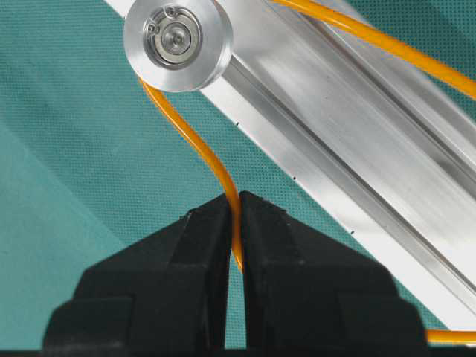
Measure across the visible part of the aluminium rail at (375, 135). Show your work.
True size: about 6.0 cm
Edges: (314, 199), (429, 80)
Size in the image = sqrt((429 - 314)^2 + (199 - 80)^2) = 165 px
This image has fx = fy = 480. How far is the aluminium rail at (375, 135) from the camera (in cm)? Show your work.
Distance = focal length * true size / size in the image = 480 * 6.0 / 165 = 17.5 cm
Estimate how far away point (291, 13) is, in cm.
17.2
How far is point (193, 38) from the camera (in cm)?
14.3
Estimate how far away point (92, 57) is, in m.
0.22
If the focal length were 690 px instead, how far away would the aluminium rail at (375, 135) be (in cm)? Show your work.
Distance = focal length * true size / size in the image = 690 * 6.0 / 165 = 25.1 cm
